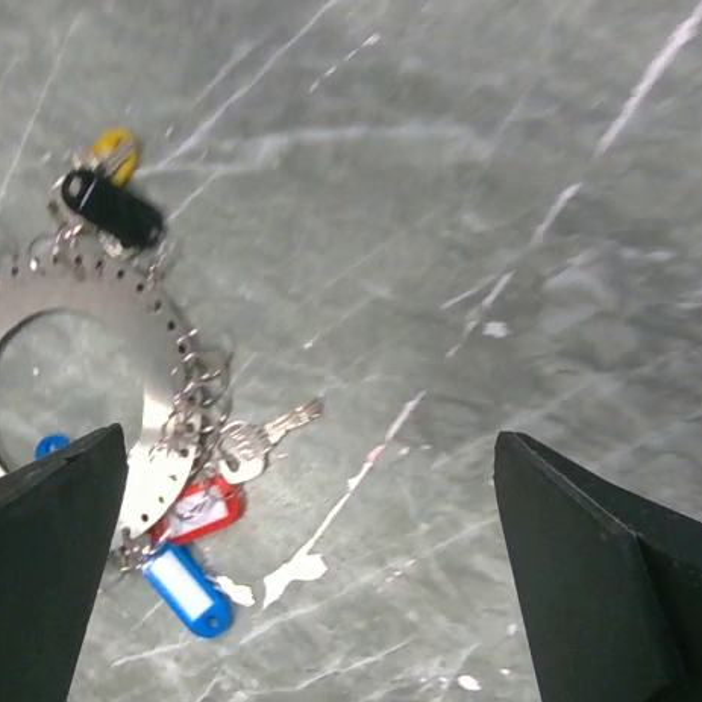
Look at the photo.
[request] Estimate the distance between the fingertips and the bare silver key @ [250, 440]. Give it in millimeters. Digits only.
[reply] 137
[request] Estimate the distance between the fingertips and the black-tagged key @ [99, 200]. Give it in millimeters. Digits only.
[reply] 190
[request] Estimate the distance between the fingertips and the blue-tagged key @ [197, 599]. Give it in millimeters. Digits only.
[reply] 167
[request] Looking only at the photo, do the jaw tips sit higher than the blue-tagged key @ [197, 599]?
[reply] yes
